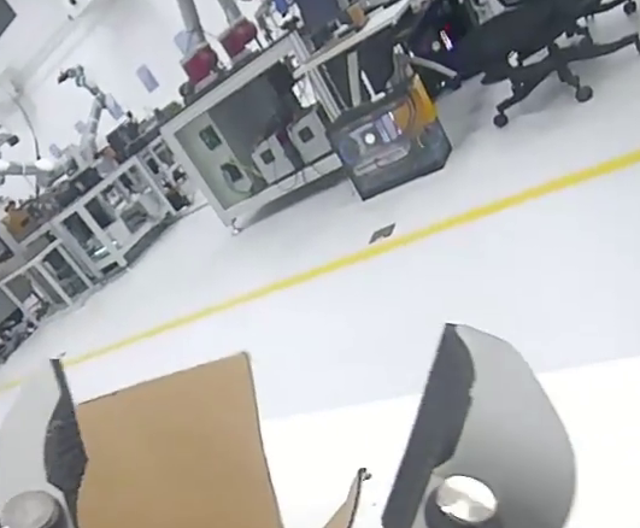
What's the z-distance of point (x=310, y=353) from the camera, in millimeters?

Point (x=310, y=353) sits about 2110 millimeters away.

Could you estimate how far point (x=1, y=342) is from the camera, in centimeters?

The depth is 480 centimeters.

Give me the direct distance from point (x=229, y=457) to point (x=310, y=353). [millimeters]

~1806 millimeters

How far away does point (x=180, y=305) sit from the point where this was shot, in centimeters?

The camera is 335 centimeters from point (x=180, y=305).

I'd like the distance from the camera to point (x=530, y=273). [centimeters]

About 184 centimeters from the camera.

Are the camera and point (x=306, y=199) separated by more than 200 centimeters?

Yes.

